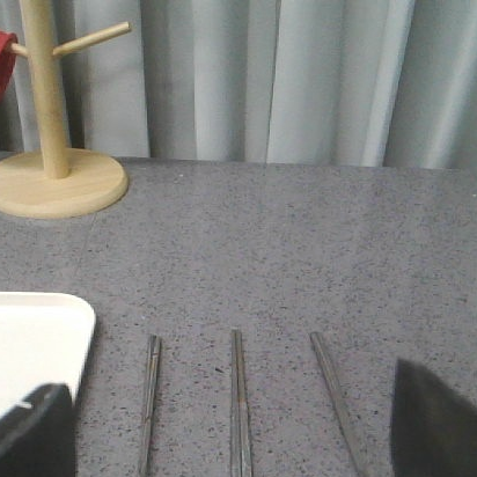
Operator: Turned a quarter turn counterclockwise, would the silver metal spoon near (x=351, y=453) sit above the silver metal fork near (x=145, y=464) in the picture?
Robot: yes
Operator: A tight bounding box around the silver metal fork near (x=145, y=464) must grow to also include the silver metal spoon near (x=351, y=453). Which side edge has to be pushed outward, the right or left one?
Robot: right
